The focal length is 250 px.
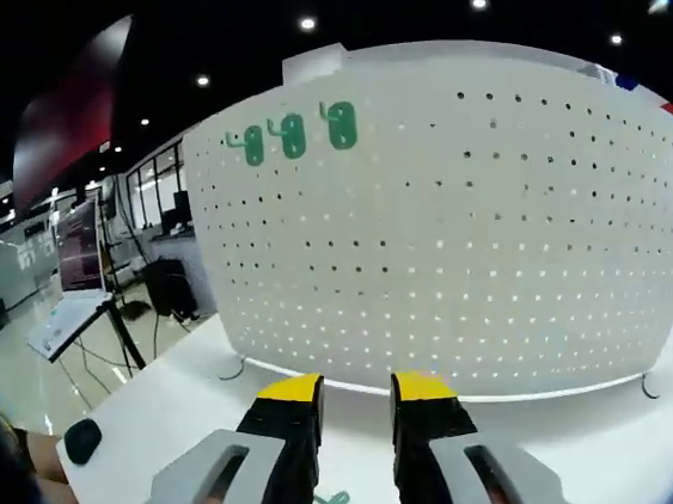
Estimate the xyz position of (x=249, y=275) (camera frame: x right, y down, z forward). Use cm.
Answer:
(-11.1, 2.9, 30.7)

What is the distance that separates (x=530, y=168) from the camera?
153mm

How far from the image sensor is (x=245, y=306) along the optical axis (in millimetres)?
330

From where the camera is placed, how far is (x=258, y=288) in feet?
1.01

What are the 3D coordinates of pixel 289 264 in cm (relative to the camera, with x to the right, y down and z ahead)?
(-5.1, 1.4, 27.5)

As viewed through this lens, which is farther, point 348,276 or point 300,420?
point 348,276

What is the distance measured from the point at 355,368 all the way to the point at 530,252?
0.776 ft

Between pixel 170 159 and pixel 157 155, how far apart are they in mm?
547

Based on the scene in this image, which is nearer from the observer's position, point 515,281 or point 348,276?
point 515,281

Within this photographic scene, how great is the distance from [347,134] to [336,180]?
0.04m

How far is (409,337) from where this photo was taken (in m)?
0.25

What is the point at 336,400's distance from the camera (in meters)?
0.29

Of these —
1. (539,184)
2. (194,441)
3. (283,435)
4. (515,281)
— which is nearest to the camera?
(283,435)

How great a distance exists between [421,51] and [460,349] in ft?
9.60

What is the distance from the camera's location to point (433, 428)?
6.1 cm

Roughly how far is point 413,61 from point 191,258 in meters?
2.40

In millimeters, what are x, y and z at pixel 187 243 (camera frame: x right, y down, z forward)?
(-1397, -89, 2064)

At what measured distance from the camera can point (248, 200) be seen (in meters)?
0.27

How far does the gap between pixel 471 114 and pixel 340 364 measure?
308 millimetres

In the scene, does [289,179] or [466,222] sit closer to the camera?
[466,222]

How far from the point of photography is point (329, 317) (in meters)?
0.28

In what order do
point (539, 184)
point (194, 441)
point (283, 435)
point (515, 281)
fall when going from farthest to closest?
point (194, 441) > point (515, 281) > point (539, 184) > point (283, 435)

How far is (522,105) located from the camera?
0.14m
